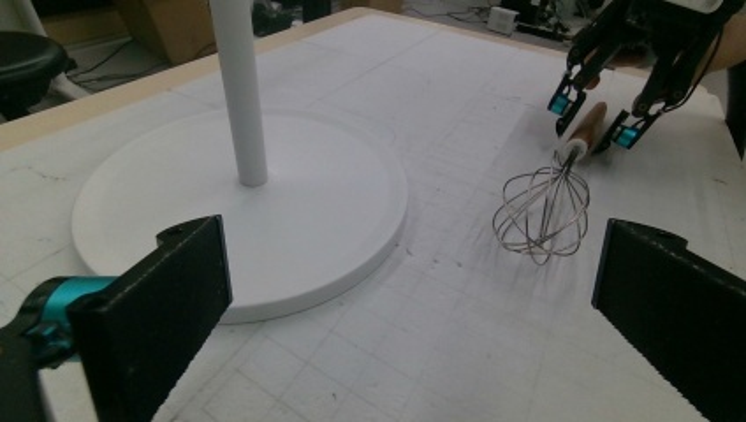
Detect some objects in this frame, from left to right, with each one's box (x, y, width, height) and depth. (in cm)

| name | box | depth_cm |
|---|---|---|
| white round stand | [72, 111, 336, 213] | 24.4 |
| cardboard box | [114, 0, 102, 65] | 186.8 |

